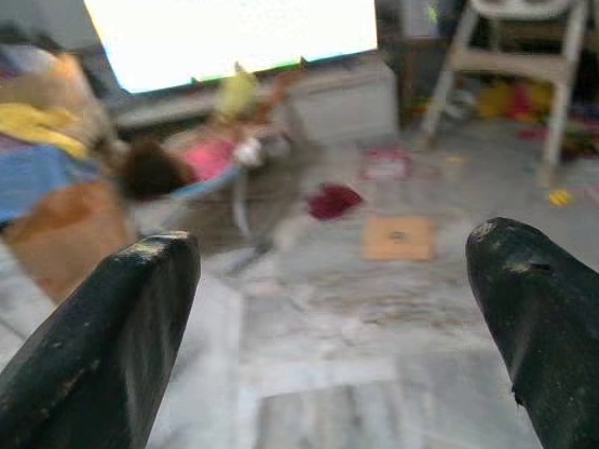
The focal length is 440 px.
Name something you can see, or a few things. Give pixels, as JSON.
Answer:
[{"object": "bright screen", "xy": [222, 16]}]

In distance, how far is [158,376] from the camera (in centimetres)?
8.0

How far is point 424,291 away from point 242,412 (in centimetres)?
54.4

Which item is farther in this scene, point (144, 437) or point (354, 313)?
point (354, 313)

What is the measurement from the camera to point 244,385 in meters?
1.017

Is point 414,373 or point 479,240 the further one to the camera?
point 414,373

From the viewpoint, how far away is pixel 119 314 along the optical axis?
2.57 inches

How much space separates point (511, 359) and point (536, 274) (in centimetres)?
1.9

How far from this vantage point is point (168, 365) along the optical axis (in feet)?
0.285

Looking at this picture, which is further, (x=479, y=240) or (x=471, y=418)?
(x=471, y=418)

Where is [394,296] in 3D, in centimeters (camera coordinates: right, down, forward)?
(25.2, 19.1, 115.6)

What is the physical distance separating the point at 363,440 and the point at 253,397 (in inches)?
10.35

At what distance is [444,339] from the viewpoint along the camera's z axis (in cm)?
101.4

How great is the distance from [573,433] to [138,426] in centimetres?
6.8

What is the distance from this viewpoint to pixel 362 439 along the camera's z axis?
86.9 centimetres

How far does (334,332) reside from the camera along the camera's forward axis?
1.091m

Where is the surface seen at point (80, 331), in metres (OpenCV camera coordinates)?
(-0.030, 0.015, 0.062)

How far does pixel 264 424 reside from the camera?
3.054 feet
